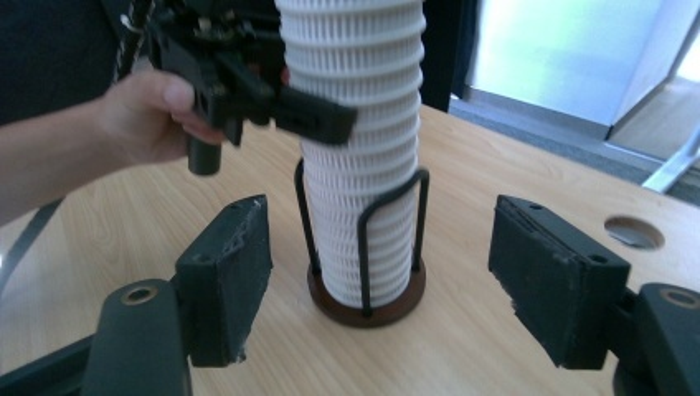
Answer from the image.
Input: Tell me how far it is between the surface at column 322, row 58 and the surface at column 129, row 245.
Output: The distance is about 0.337 m.
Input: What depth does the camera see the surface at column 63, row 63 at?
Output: The surface at column 63, row 63 sits about 1.010 m away.
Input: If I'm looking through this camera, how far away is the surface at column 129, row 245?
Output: The surface at column 129, row 245 sits about 0.391 m away.
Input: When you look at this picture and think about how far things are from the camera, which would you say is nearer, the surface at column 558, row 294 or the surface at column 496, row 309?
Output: The surface at column 558, row 294 is nearer.
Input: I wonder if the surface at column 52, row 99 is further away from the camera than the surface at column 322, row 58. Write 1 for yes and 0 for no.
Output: 1
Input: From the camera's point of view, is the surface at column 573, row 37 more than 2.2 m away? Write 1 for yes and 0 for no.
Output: 0
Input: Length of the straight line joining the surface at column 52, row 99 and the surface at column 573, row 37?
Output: My estimate is 1.904 m.
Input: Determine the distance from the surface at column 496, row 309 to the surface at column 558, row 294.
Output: That's roughly 0.251 m.
